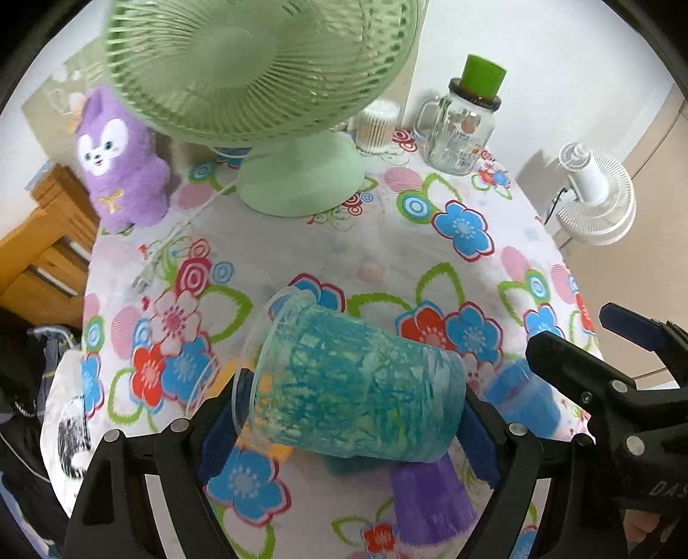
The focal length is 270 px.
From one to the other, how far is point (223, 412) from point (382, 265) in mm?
227

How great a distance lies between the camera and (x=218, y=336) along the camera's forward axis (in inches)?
9.44

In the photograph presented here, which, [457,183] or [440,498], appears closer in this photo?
[440,498]

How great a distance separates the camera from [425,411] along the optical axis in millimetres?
88

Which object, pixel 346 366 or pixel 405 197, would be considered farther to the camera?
pixel 405 197

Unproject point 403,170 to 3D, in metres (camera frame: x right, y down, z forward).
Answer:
(0.080, -0.183, 0.338)

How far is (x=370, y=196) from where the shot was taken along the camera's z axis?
314mm

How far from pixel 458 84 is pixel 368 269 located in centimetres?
26.8

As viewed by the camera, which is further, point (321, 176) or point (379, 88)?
point (321, 176)

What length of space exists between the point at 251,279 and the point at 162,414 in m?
0.18

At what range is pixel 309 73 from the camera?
4.37 inches

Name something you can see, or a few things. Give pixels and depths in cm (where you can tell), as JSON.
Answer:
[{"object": "purple plush toy", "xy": [120, 164]}, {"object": "green desk fan", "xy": [275, 86], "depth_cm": 11.5}, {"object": "flowered tablecloth", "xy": [386, 241], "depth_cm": 29.0}]

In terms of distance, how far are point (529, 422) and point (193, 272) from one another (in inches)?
14.73

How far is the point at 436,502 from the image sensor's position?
0.14m

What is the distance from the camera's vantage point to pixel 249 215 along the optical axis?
0.967 feet

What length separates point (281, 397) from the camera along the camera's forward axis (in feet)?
0.27

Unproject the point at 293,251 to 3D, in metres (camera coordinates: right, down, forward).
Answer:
(-0.058, -0.052, 0.279)

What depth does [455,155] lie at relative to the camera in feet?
1.01
